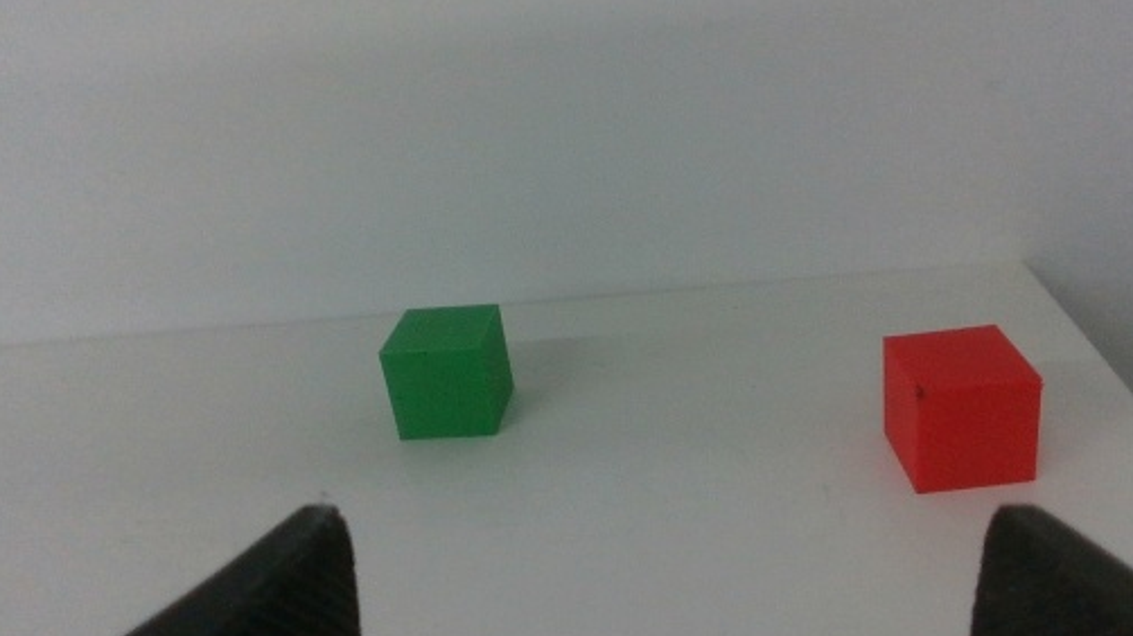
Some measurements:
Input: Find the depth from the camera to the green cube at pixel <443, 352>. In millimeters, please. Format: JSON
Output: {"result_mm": 500}
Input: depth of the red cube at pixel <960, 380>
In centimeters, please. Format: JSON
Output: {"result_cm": 41.5}
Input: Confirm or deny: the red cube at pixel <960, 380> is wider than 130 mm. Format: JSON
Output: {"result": false}
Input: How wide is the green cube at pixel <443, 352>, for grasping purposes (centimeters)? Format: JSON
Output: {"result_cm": 6.6}
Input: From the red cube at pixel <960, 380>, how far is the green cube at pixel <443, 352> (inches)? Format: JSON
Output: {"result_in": 9.4}
